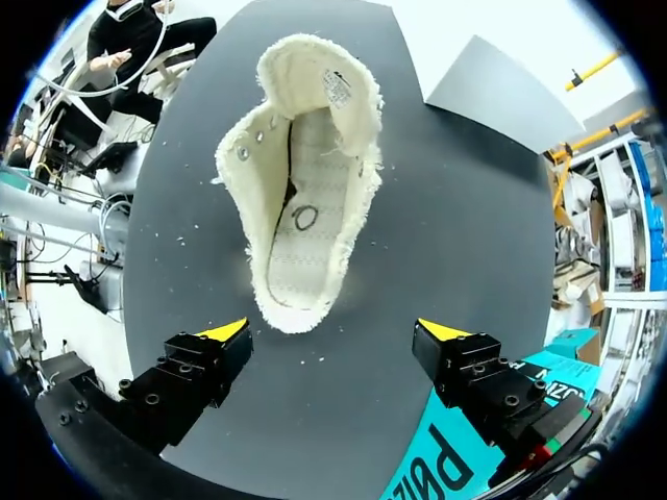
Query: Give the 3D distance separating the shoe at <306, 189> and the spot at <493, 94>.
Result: 281 mm
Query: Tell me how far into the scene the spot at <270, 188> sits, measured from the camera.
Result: 166 mm
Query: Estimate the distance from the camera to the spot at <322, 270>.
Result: 199 mm
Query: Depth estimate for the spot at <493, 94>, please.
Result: 179 mm
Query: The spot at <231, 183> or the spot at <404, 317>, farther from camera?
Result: the spot at <404, 317>
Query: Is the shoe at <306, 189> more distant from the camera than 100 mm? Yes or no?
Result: yes
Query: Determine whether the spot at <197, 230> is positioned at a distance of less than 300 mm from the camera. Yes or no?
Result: yes
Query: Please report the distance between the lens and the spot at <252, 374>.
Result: 192 mm
